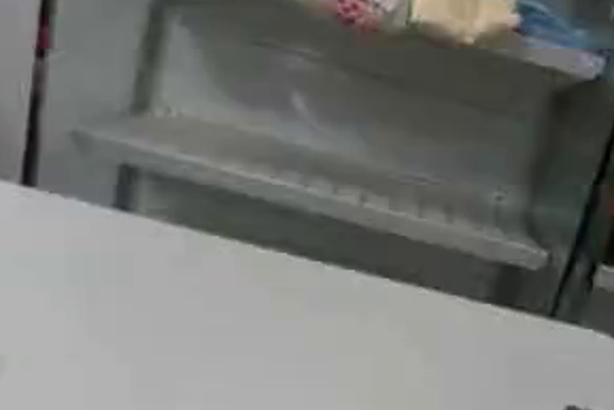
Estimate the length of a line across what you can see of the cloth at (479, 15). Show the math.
Actual span ≈ 18.6 cm
Edge pixels: (412, 1), (518, 24)
Span in pixels = √((518 - 412)² + (24 - 1)²) = 108 px
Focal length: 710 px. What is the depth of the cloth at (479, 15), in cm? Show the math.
Depth = focal length · actual span / span in pixels = 710 · 18.6 / 108 = 122.3 cm
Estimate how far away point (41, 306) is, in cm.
45.3
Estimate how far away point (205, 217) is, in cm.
165.3
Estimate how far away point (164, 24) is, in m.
1.566
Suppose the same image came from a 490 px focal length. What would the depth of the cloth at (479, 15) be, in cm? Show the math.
Depth = focal length · actual span / span in pixels = 490 · 18.6 / 108 = 84.4 cm
